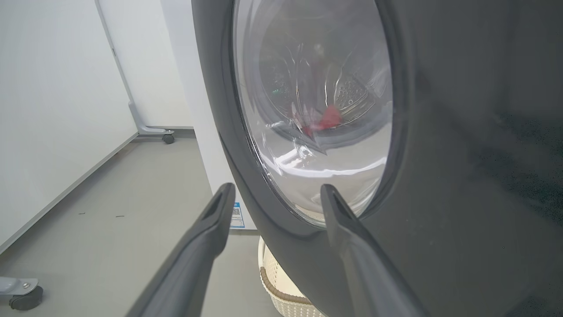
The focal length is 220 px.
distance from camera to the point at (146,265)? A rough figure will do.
58 centimetres
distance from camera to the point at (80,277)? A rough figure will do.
55 centimetres
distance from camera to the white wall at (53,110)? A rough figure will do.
71 centimetres
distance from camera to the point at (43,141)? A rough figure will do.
68 centimetres
